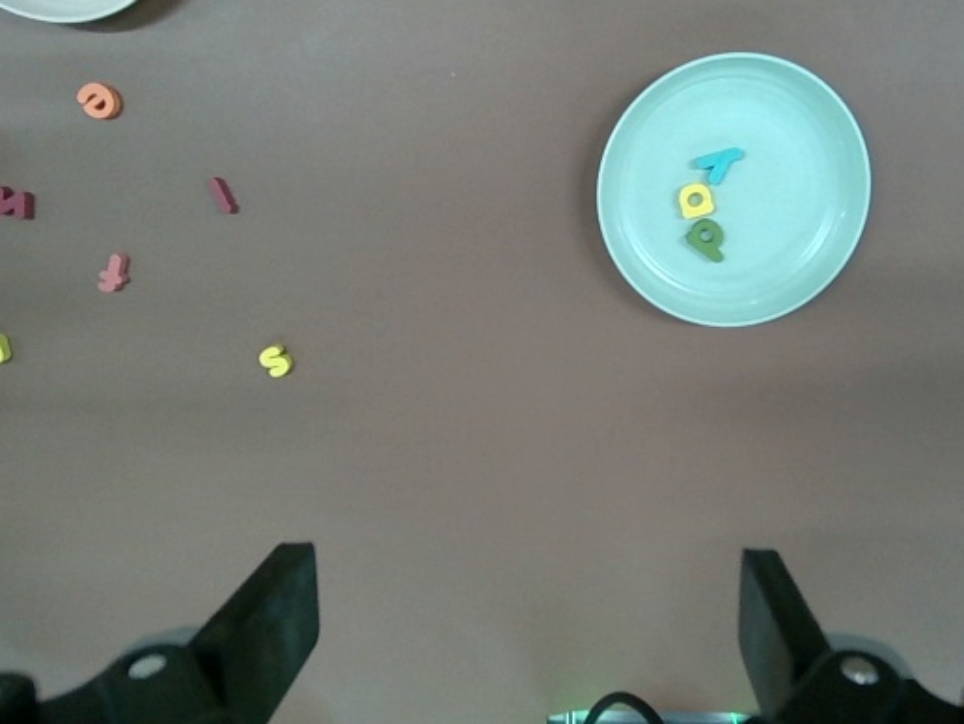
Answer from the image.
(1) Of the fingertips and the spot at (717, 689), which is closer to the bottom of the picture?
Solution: the spot at (717, 689)
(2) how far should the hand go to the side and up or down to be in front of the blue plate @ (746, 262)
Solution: 141 mm to the right, then 44 mm up
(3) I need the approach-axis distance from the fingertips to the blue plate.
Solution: approx. 400 mm
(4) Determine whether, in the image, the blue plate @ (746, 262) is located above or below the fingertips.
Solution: above
